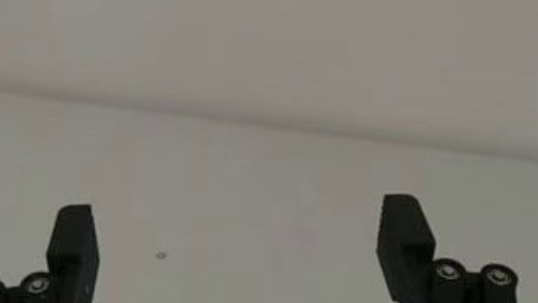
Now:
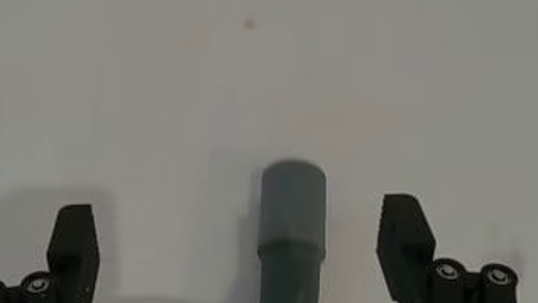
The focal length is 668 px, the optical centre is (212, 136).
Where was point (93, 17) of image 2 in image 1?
out of view
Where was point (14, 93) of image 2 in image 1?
out of view
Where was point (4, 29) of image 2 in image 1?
out of view
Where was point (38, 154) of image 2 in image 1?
out of view
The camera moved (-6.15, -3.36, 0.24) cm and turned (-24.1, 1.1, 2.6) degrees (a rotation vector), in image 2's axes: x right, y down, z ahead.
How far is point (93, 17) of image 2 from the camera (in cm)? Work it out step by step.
Match in image 1: out of view, so can't triangulate
Depth ≈ 34.1 cm
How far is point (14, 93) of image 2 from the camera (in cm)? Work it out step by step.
Match in image 1: out of view, so can't triangulate
Depth ≈ 31.4 cm
